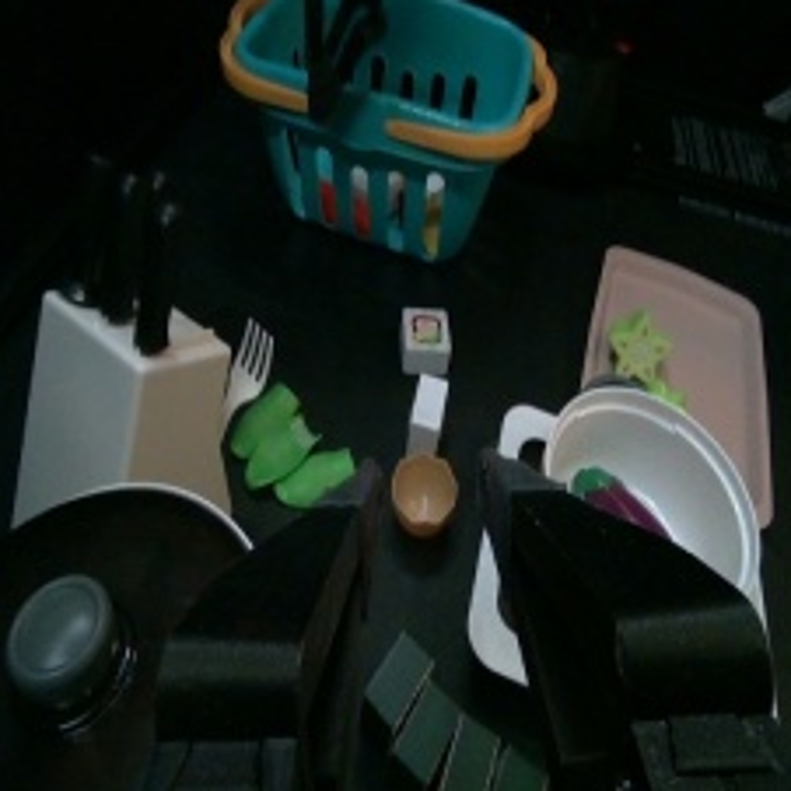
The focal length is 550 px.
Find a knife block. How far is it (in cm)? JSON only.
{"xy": [103, 411], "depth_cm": 25.6}
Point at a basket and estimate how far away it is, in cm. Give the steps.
Position in the image: (407, 159)
Opposite edges: (223, 58), (509, 153)
Size in the image = √((509 − 223)² + (153 − 58)²) = 301 px
Physical size ≈ 23.2 cm
Depth = focal length × physical size ÷ size in the image = 550 × 23.2 ÷ 301 = 42.4 cm
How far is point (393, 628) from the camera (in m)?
0.337
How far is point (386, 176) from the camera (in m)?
0.450
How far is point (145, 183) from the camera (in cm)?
25.2
